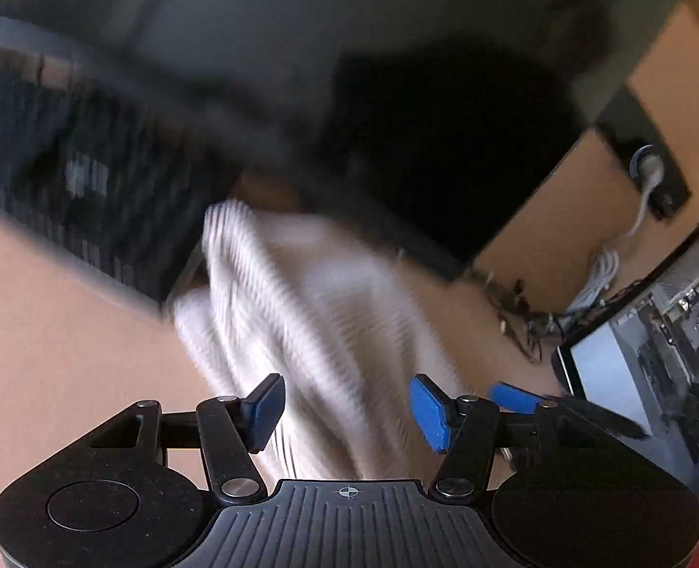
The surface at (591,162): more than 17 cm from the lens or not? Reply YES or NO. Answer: YES
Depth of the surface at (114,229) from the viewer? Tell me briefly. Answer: Along the camera's viewing axis, the surface at (114,229) is 0.211 m out.
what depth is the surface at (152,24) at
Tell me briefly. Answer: The camera sees the surface at (152,24) at a depth of 0.184 m.
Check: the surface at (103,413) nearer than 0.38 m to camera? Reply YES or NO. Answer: YES
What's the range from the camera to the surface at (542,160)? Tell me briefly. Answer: The surface at (542,160) sits 0.231 m from the camera.
